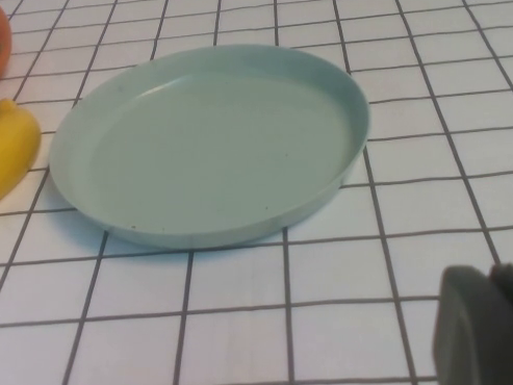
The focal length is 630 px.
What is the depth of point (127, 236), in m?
0.327
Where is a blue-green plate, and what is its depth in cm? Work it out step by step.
Location: (209, 143)
Opposite edges: (51, 176), (370, 118)
Apparent span = sqrt((370 - 51)**2 + (176 - 118)**2) = 324 px
True span ~ 18.7 cm
Distance from the camera = focal length * true span / apparent span = 630 * 18.7 / 324 = 36.4 cm
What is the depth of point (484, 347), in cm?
8.6
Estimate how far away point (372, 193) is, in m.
0.341
